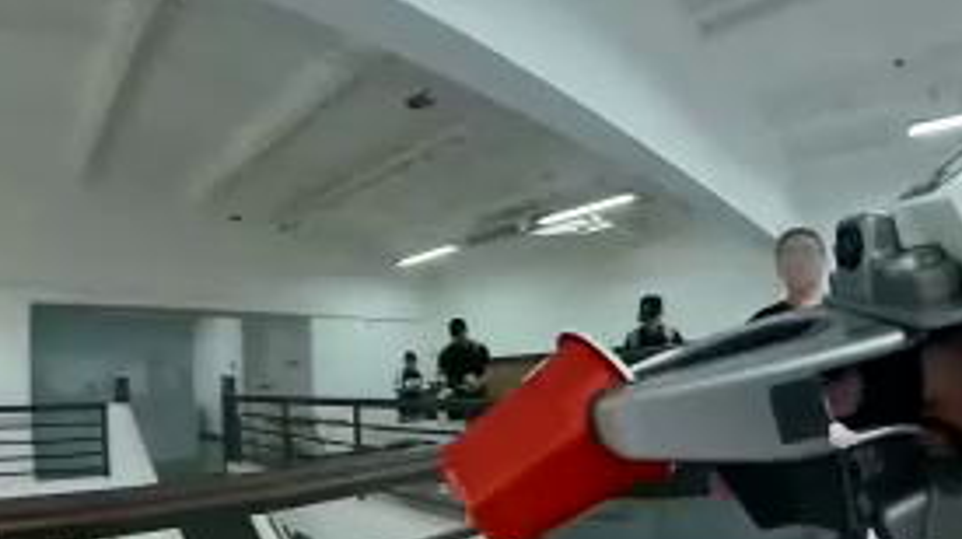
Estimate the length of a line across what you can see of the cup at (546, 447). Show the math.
Real size ≈ 5.4 cm
Opposite edges: (518, 390), (579, 512)
Apparent size = √((579 - 518)² + (512 - 390)²) = 136 px
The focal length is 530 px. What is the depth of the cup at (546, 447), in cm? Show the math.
Depth = focal length · real size / apparent size = 530 · 5.4 / 136 = 21.0 cm
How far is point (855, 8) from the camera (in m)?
3.08
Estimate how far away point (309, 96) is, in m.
4.53
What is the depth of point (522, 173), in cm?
622.4
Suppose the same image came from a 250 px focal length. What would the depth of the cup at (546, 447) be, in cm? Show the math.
Depth = focal length · real size / apparent size = 250 · 5.4 / 136 = 9.9 cm
